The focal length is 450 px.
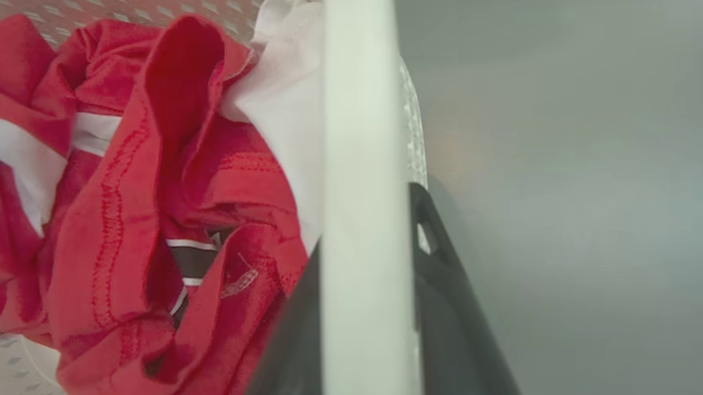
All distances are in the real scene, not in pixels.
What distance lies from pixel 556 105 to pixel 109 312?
224 millimetres

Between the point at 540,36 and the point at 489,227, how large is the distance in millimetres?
111

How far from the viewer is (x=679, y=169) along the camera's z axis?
8.17 inches

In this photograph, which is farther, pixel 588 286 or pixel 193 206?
pixel 588 286

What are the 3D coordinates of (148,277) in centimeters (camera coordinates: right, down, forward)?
(-6.7, 2.7, 15.7)

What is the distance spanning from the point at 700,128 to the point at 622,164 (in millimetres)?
42

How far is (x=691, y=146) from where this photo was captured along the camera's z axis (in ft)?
0.678

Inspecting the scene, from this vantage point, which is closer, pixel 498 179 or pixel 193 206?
pixel 193 206

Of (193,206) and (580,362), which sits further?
(580,362)

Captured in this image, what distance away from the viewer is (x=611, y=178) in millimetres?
219

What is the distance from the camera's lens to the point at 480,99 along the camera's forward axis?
0.252 metres

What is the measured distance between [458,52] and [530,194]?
9.4 centimetres

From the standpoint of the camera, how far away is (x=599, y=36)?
227mm

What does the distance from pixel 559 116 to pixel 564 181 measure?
3.6 centimetres

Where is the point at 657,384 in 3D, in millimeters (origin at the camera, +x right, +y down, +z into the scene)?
(148, 91, 203)

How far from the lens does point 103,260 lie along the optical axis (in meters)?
0.157

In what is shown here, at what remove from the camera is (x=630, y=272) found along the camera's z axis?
0.212m

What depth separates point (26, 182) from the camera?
0.597ft

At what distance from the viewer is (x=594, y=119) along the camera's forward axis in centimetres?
22.5

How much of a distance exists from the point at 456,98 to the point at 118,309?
7.74 inches

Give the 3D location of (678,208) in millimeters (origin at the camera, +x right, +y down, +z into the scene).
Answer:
(163, 6, 206)
